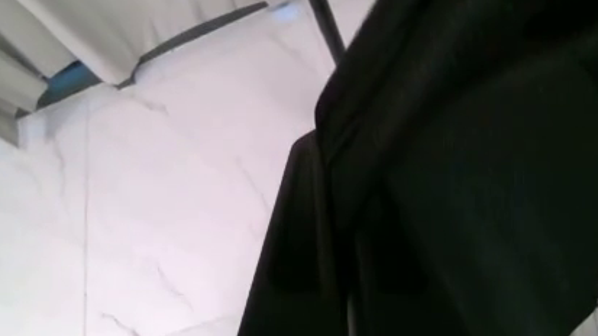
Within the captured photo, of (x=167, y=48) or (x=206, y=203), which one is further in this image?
(x=167, y=48)

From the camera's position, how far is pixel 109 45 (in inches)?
57.28

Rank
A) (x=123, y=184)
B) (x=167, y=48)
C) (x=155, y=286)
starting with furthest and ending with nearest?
(x=167, y=48) > (x=123, y=184) > (x=155, y=286)

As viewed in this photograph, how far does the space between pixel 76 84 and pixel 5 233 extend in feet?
1.75

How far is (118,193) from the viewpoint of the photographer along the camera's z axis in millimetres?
1358

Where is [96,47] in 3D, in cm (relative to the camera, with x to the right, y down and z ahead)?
(-61.8, -37.0, 141.4)

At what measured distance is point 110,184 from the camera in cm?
137.9

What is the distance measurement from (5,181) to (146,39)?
0.66m

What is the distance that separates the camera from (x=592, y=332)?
660mm

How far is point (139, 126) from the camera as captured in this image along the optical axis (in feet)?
4.76

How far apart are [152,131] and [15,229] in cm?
51.5

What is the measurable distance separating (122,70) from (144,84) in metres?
0.08

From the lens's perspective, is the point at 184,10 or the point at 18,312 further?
the point at 184,10

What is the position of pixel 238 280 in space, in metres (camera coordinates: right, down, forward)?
(-0.145, 0.268, 1.130)

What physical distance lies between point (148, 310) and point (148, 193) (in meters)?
0.33

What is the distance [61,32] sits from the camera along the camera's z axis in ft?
4.31

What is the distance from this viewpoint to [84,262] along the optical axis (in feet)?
4.21

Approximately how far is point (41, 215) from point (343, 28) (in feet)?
3.51

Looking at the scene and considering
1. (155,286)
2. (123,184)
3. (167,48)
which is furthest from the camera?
(167,48)

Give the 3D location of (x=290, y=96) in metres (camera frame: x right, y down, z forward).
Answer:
(-0.024, -0.203, 1.334)

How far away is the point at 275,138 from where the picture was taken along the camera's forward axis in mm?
1284

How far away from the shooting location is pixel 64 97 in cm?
161.0
